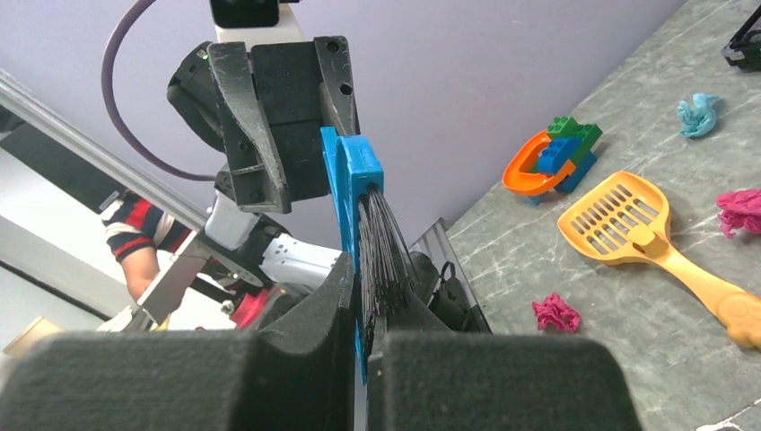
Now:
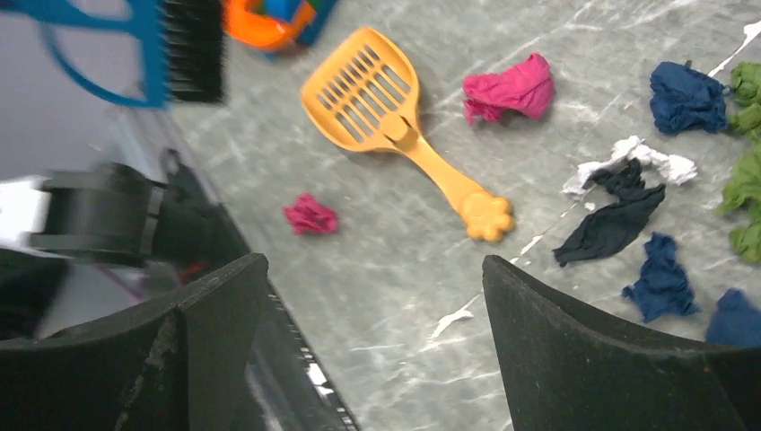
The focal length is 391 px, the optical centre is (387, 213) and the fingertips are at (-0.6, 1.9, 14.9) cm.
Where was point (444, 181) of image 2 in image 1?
[698, 285]
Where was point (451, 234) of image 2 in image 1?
[710, 341]
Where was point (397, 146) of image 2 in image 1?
[645, 255]
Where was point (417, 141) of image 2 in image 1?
[668, 250]
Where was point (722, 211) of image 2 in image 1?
out of view
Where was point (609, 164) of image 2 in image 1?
out of view
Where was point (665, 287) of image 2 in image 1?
out of view
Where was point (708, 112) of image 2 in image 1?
out of view
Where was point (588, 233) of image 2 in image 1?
out of view
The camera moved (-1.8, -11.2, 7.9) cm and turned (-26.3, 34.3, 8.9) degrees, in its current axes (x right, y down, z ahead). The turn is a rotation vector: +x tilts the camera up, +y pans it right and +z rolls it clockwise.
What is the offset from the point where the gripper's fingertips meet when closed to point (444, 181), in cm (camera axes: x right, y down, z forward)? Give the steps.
Match in image 1: (698, 285)
Lens distortion: small
Corrected for the turn = (698, 285) rotated by (26.3, -34.3, -8.9) degrees = (412, 77)
Disparity in y = 77 − 181 = -104 px
Pixels from centre = 77 − 213 = -136 px
Depth = (focal length × move down − pixels from centre × move ahead) ÷ disparity = (391 × (-11.2) − (-136) × 7.9) ÷ (-104) = (-4379.2 − (-1074.4)) ÷ (-104) = -3304.8 ÷ (-104) = 31.8 cm
Right of the camera = (x − centre x) × depth ÷ focal length = (444 − 387) × 31.8 ÷ 391 = 4.6 cm
Down from the camera = (y − centre y) × depth ÷ focal length = (181 − 213) × 31.8 ÷ 391 = -2.6 cm
Offset = (right, down, depth) − fingertips = (4.6, -2.6, 31.8) − (-0.6, 1.9, 14.9) = (5.2, -4.5, 16.9) cm
If I closed now, would that point be between the fingertips? no
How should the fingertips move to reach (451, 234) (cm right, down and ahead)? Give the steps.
Match in image 1: (710, 341)
Lens distortion: small
Corrected for the turn = (710, 341) rotated by (26.3, -34.3, -8.9) degrees = (418, 121)
Disparity in y = 121 − 234 = -113 px
Pixels from centre = 121 − 213 = -92 px
Depth = (focal length × move down − pixels from centre × move ahead) ÷ disparity = (391 × (-11.2) − (-92) × 7.9) ÷ (-113) = (-4379.2 − (-726.8)) ÷ (-113) = -3652.4 ÷ (-113) = 32.3 cm
Right of the camera = (x − centre x) × depth ÷ focal length = (451 − 387) × 32.3 ÷ 391 = 5.3 cm
Down from the camera = (y − centre y) × depth ÷ focal length = (234 − 213) × 32.3 ÷ 391 = 1.7 cm
Offset = (right, down, depth) − fingertips = (5.3, 1.7, 32.3) − (-0.6, 1.9, 14.9) = (5.9, -0.2, 17.4) cm
If I closed now, would that point be between the fingertips? no
